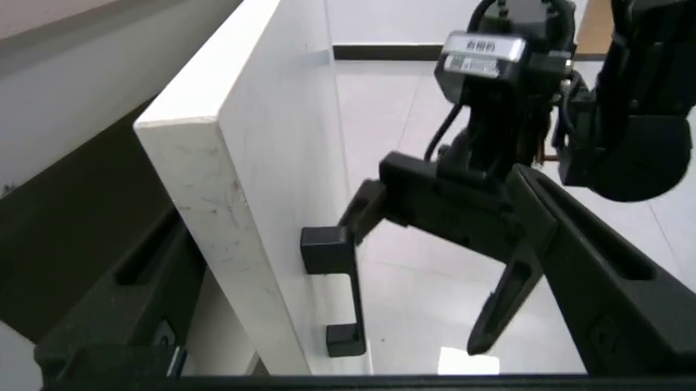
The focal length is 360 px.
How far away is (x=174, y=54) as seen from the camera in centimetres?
26.6

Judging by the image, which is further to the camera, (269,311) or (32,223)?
(32,223)

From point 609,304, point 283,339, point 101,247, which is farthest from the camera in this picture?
point 101,247

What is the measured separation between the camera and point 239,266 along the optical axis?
0.335 feet

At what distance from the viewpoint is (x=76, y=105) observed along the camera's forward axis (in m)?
0.195

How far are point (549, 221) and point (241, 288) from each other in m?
0.093

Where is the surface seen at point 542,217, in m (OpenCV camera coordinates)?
(0.060, 0.006, 0.108)

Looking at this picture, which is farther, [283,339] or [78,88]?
[78,88]

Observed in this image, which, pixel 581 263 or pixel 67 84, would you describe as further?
pixel 67 84

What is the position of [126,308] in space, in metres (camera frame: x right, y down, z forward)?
(-0.047, 0.023, 0.075)

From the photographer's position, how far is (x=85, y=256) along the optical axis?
0.207m

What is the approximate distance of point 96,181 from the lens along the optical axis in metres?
0.211

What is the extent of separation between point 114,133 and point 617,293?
0.257m

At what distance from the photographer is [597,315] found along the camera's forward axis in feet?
0.278

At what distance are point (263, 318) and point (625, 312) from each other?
98 millimetres

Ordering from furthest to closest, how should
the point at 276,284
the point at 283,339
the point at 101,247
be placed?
the point at 101,247
the point at 283,339
the point at 276,284

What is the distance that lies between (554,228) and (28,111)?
23.2 cm

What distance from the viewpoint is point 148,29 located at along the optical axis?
9.33 inches

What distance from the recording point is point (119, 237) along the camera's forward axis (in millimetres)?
226

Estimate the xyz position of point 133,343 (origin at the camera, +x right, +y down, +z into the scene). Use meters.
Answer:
(-0.042, 0.029, 0.070)

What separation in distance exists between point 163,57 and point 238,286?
21.9 cm

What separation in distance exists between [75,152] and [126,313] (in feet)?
0.559

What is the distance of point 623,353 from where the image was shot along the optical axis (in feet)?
0.252
